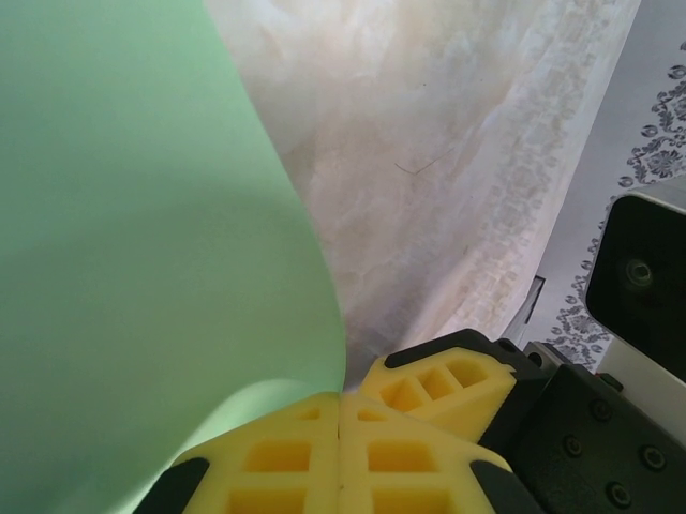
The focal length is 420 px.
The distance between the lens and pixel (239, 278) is 86 mm.
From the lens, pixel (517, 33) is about 156 mm away.
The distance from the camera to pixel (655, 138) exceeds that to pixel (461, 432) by 350 mm.
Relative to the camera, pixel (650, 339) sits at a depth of 101 mm.
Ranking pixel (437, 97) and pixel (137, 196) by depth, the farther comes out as pixel (437, 97).
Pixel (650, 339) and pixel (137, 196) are 116 mm apart.
